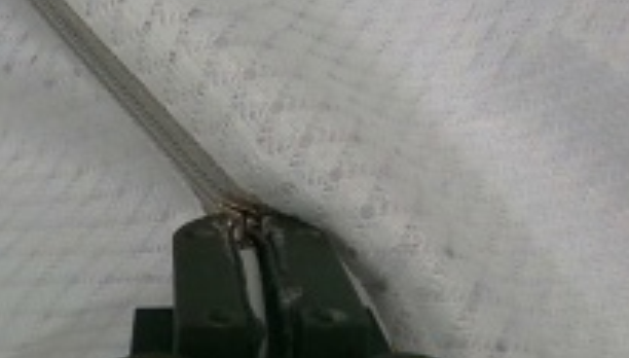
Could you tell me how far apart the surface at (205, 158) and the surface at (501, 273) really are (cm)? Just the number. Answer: 5.9
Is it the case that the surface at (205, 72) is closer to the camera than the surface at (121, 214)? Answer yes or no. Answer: yes
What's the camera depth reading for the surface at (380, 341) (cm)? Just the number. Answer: 8.4
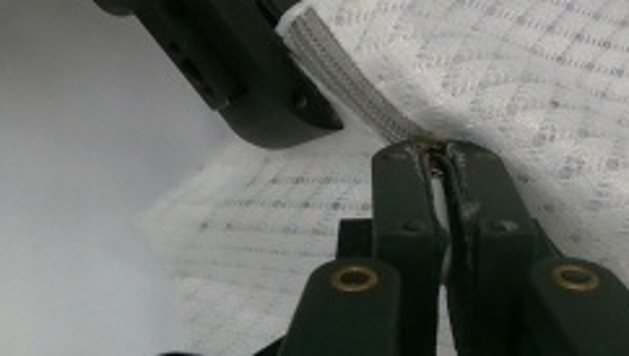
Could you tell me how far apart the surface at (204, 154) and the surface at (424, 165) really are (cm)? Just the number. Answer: 9.4
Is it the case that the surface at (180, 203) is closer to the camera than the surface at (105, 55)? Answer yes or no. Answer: yes
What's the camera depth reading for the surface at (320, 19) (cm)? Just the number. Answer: 9.5
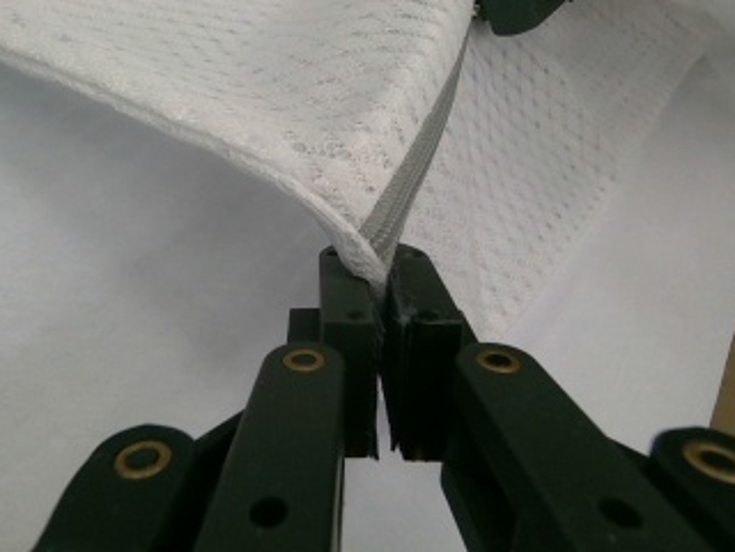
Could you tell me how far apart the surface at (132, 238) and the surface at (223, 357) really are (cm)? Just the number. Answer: 3.7
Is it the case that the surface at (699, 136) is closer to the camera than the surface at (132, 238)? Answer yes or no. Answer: no
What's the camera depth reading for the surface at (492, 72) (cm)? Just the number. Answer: 18.9
